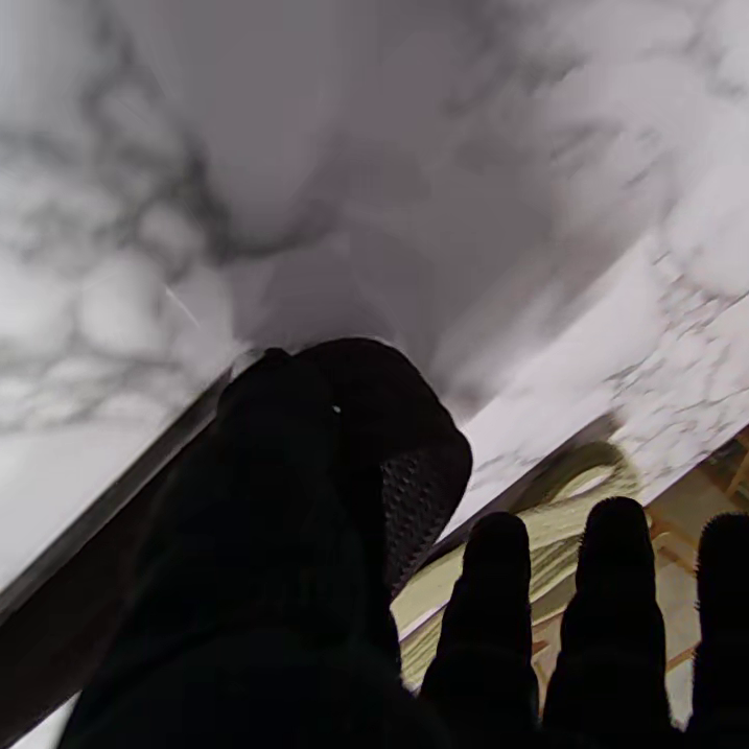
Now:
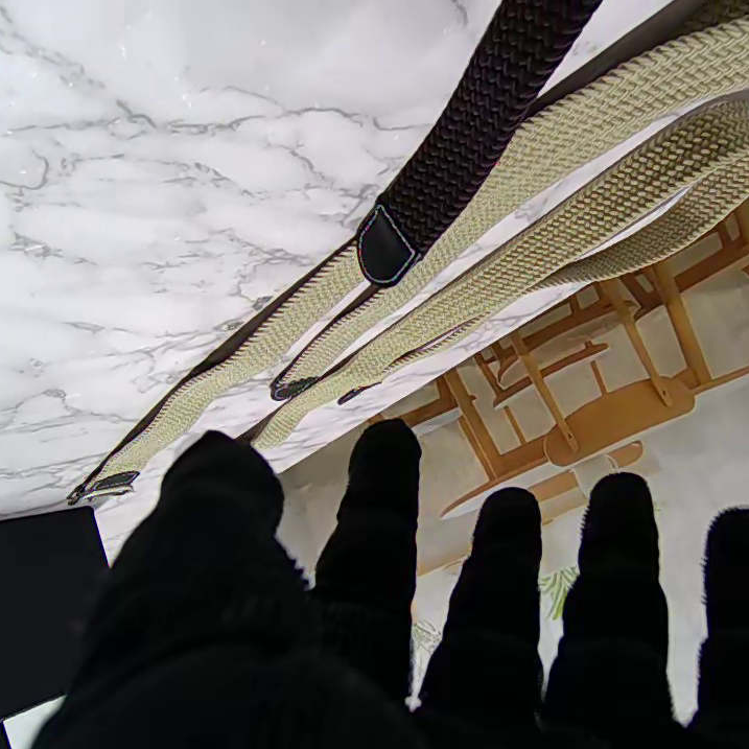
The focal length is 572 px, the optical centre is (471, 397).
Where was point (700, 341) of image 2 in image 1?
hidden
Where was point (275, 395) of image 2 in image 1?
out of view
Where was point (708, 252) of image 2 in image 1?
hidden
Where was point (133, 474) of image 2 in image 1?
out of view
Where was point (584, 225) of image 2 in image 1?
hidden
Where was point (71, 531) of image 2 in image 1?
out of view
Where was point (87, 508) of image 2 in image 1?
out of view
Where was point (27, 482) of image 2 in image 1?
out of view
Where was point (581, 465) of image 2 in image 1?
out of view
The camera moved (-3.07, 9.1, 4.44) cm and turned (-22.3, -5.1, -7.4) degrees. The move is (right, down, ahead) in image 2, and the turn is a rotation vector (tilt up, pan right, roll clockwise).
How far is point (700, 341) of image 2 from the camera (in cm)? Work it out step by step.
Match in image 1: hidden, so can't triangulate
Estimated depth: about 64.5 cm
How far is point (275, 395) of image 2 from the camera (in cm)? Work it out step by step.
Match in image 1: out of view, so can't triangulate
Estimated depth: about 43.6 cm
